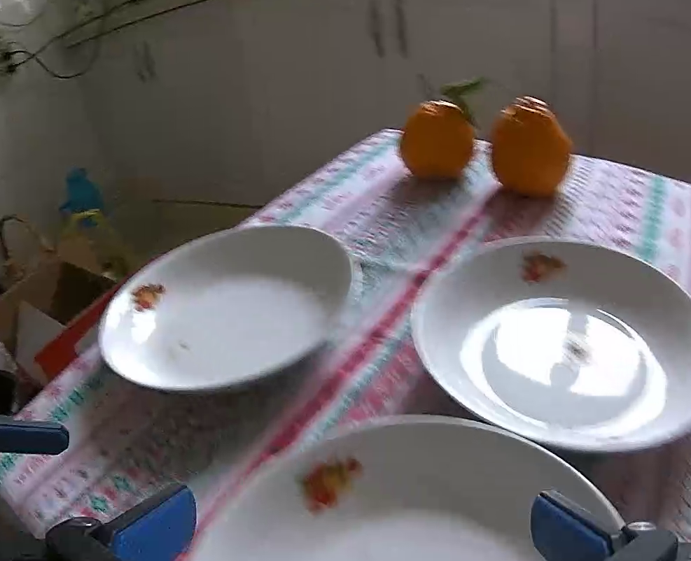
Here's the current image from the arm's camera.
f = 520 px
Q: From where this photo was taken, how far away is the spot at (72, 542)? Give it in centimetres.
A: 7.6
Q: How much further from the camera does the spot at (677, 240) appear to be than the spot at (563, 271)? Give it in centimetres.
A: 5.3
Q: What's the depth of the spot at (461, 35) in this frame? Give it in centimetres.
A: 101.9
